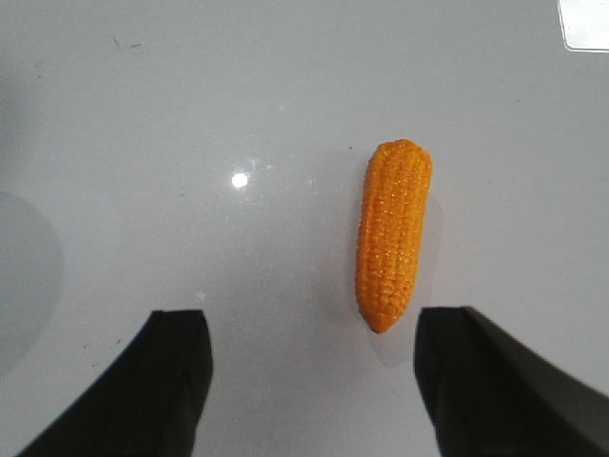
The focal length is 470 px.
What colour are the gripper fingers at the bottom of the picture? Black
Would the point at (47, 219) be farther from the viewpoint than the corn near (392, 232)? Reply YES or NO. YES
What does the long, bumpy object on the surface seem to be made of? Plastic, by the look of it
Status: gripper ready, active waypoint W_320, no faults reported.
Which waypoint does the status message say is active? W_320
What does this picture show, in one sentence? An orange, bumpy object shaped like an ear of corn lies on a smooth grey surface, with two dark gripper fingers at the bottom edge.
